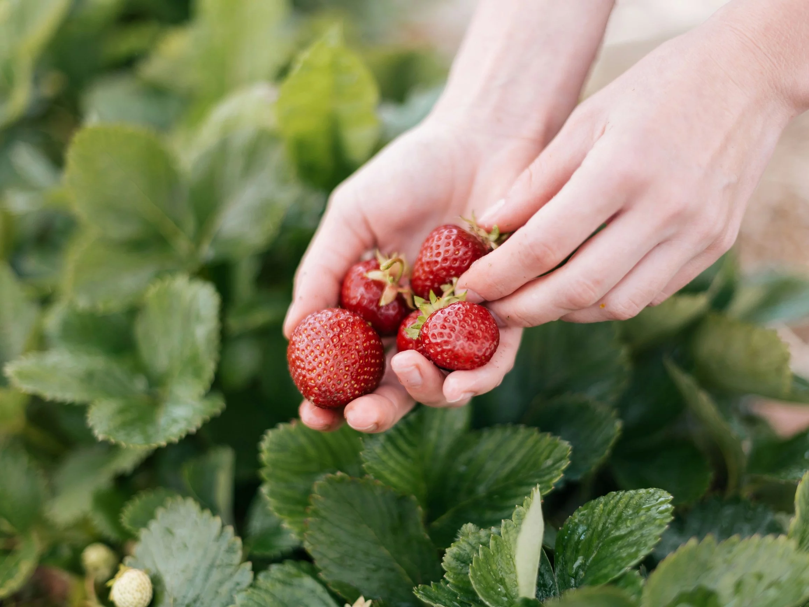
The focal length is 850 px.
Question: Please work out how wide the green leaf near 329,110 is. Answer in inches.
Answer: That'd be about 2.0 in.

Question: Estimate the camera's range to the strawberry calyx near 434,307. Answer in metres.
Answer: 0.337 m from the camera.

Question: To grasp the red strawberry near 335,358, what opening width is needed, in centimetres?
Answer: Maybe 3.7 cm.

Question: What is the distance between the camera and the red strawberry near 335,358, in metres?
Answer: I'd estimate 0.328 m.

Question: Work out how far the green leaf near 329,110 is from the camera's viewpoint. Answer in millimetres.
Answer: Around 443 mm.

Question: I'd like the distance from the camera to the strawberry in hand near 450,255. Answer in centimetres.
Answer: The depth is 34.6 cm.

